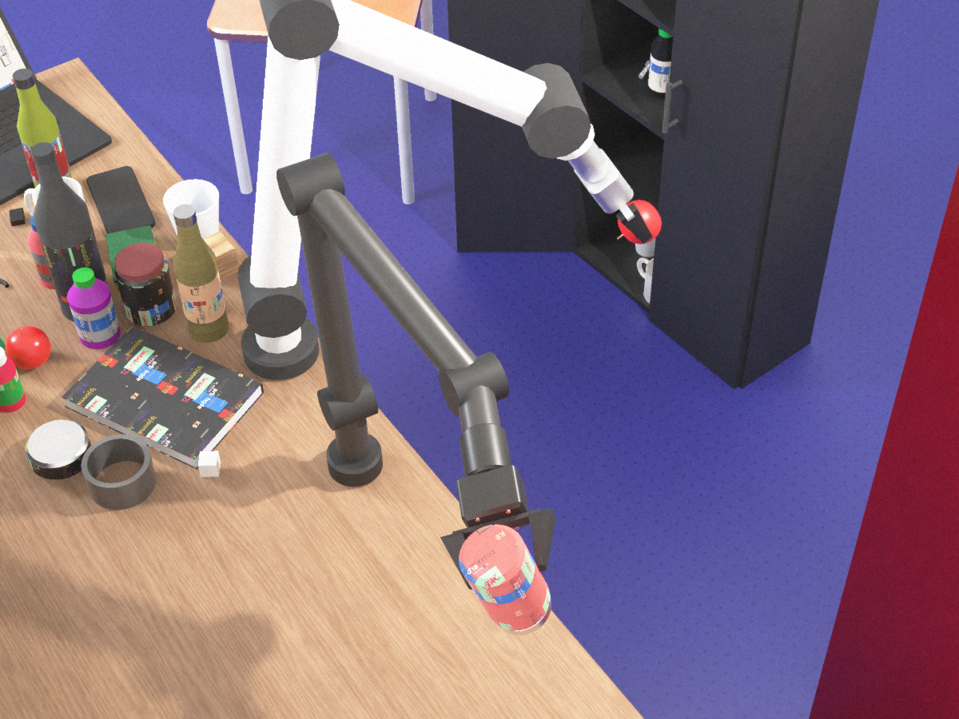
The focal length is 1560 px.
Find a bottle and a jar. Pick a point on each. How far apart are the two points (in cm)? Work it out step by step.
Bottle: pixel (93, 310), depth ≈ 222.6 cm
Jar: pixel (506, 579), depth ≈ 155.8 cm
Difference across the image ≈ 64.5 cm
Depth difference = 222.6 - 155.8 = 66.8 cm
Distance = √(difference across the image² + depth difference²) = √(64.5² + 66.8²) = 92.9 cm
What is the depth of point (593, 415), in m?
3.142
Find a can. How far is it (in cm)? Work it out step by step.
Pixel: (57, 449)
Opposite edges: (29, 459), (88, 439)
Span in pixels = √((88 - 29)² + (459 - 439)²) = 62 px
Actual span ≈ 8.2 cm
Depth = focal length × actual span / span in pixels = 1560 × 8.2 / 62 = 206.3 cm
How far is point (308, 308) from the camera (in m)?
3.361
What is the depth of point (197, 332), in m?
2.275
